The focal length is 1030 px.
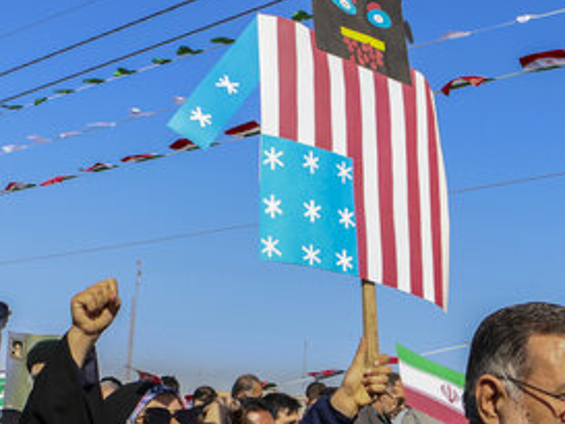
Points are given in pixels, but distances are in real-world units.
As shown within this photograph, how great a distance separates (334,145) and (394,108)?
0.50 metres

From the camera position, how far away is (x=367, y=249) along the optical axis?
14.4 feet

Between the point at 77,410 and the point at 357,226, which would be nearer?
the point at 77,410

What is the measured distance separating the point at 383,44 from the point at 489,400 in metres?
2.41

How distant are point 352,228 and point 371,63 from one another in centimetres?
85

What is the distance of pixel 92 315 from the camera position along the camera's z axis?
3.50m

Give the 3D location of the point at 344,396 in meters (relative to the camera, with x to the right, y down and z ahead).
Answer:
(0.20, 0.60, 3.36)

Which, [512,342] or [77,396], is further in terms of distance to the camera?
[77,396]

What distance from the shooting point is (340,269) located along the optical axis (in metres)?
4.20

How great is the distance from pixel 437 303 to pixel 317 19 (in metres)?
1.40

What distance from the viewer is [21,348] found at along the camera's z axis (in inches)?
421

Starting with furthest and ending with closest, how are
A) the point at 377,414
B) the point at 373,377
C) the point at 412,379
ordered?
the point at 377,414 → the point at 412,379 → the point at 373,377

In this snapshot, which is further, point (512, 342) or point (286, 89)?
point (286, 89)

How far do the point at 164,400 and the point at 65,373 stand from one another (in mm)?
1498

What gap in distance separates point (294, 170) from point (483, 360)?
5.44 feet

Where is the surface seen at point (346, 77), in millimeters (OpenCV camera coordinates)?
(289, -602, 4673)

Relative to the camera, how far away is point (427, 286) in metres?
4.77

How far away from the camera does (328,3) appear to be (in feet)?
15.2

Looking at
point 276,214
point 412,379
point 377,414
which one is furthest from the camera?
point 377,414

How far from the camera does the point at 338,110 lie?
4583mm

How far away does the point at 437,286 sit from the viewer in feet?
15.9

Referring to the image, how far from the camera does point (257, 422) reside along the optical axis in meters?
6.15

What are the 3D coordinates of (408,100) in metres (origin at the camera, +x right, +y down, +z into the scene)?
(0.60, -0.53, 4.92)
